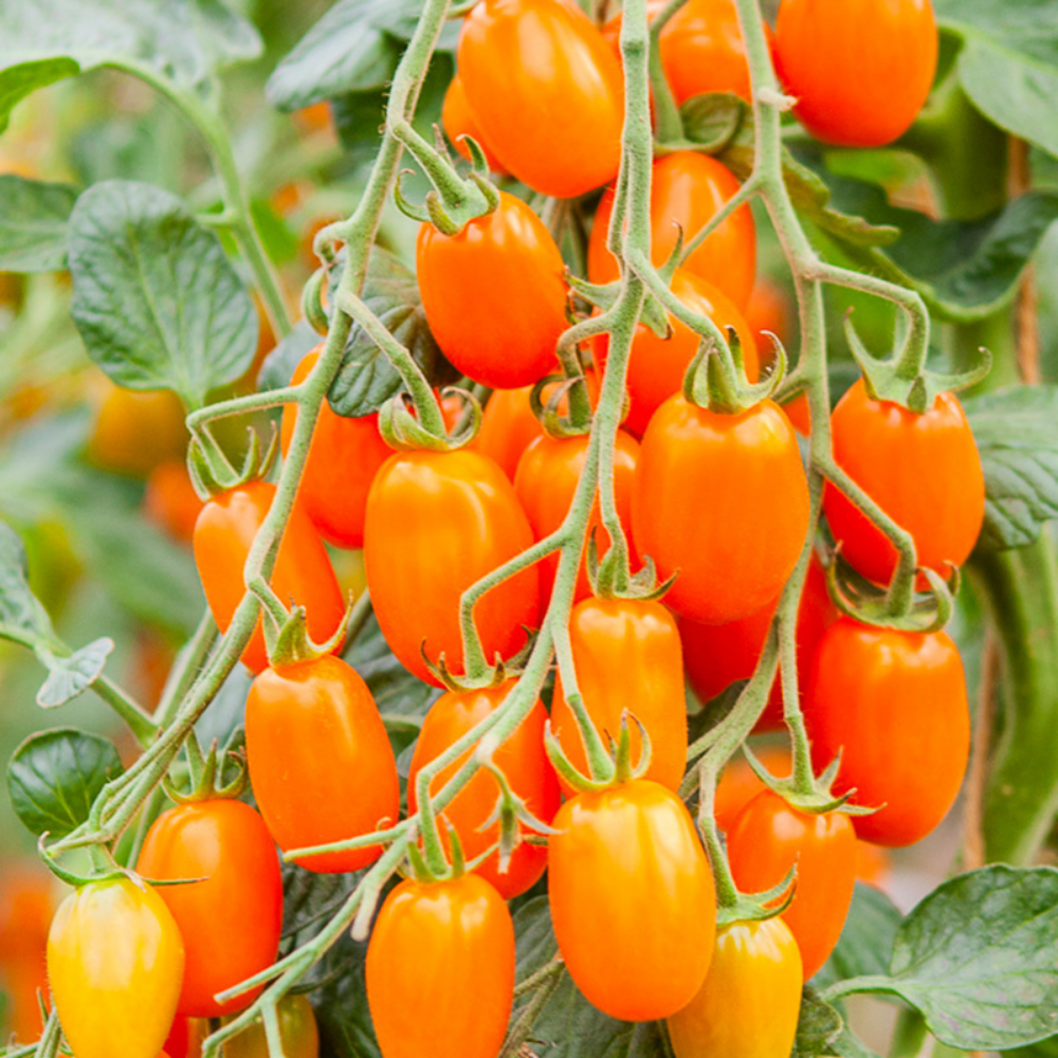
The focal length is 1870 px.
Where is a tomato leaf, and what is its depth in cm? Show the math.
Position in the image: (157, 292)
Endpoints: (89, 188), (216, 387)
Size in the image = √((216 − 89)² + (387 − 188)²) = 236 px
Actual size ≈ 5.0 cm
Depth = focal length × actual size / size in the image = 1870 × 5.0 / 236 = 39.6 cm
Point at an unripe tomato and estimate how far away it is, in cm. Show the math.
Position in the image: (631, 899)
Endpoints: (616, 787), (650, 1020)
Size in the image = √((650 − 616)² + (1020 − 787)²) = 235 px
Actual size ≈ 3.6 cm
Depth = focal length × actual size / size in the image = 1870 × 3.6 / 235 = 28.6 cm
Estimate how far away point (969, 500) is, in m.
0.340
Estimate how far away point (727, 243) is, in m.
0.354
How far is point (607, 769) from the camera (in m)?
0.290
